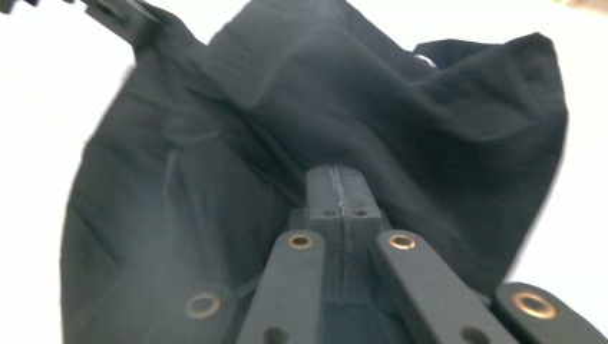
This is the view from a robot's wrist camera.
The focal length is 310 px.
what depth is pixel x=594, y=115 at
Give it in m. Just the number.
0.207
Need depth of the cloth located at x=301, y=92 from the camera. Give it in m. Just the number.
0.144
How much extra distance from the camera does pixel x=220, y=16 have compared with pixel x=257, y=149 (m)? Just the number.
0.113
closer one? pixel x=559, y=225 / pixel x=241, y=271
pixel x=241, y=271
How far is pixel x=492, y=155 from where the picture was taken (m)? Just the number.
0.148
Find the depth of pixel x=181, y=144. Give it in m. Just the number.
0.163
